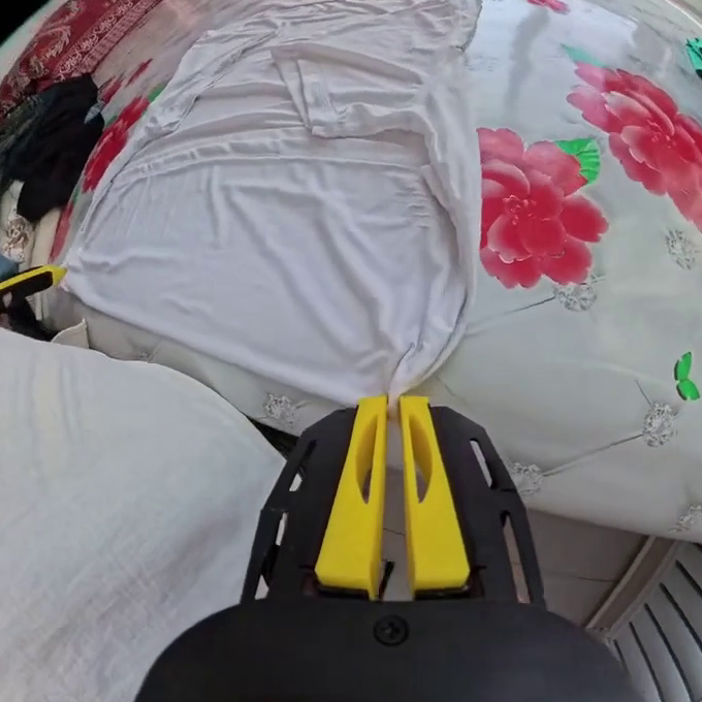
distance from camera to the surface at 226,294: 9.2 inches.
range to the surface at 316,311: 8.1 inches.
the surface at 365,364 range from camera: 7.5 inches.
the surface at 429,520 distance to camera: 2.4 inches.
depth of the surface at 554,621: 1.2 inches.
3D dist the surface at 429,520 to the surface at 632,489: 8.0 inches.
